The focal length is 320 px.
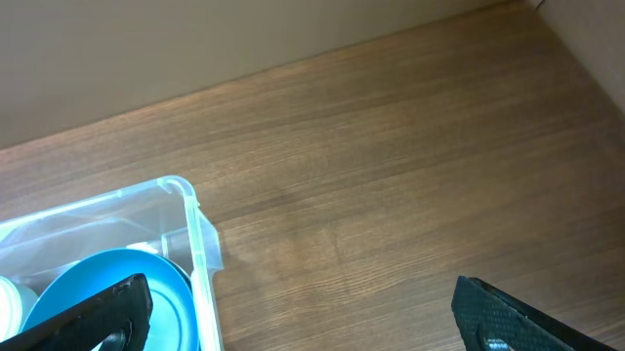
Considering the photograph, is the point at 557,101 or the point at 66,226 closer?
the point at 66,226

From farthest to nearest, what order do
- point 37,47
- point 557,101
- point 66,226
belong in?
point 557,101 > point 37,47 > point 66,226

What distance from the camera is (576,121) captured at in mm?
482

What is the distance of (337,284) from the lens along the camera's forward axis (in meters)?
0.41

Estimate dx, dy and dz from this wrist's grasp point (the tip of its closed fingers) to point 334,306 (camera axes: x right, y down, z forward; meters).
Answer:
(0.031, 0.132, 0.302)

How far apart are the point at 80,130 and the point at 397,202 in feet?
1.68

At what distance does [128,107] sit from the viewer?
51.4 cm

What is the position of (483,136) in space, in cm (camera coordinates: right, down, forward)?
(26.5, -5.8, 47.9)

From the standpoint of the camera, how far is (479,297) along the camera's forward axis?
82 mm

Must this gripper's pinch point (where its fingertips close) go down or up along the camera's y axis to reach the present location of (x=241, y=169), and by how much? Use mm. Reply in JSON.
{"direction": "up", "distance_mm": 43}

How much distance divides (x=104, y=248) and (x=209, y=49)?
1.019 feet

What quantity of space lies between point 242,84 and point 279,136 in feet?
0.39

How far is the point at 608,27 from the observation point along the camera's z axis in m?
0.48

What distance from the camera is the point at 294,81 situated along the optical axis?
53.0cm

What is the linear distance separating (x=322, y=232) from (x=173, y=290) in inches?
7.76

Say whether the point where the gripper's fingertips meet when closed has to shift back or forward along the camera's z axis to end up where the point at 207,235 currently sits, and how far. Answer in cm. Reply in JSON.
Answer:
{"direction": "forward", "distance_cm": 30.9}

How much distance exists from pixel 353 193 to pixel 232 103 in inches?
9.62

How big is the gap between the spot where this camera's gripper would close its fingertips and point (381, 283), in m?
0.34

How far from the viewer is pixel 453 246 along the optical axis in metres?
0.42

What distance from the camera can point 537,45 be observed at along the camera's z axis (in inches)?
21.25

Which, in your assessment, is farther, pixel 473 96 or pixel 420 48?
pixel 420 48

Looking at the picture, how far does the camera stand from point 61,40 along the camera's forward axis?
1.253ft

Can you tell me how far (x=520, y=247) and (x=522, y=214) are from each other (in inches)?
1.86

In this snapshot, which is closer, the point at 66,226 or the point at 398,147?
the point at 66,226

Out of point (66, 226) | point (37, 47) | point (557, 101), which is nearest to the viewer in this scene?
point (66, 226)

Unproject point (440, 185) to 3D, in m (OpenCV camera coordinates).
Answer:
(0.187, 0.016, 0.451)

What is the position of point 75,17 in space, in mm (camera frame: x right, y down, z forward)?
(-271, -182, 363)
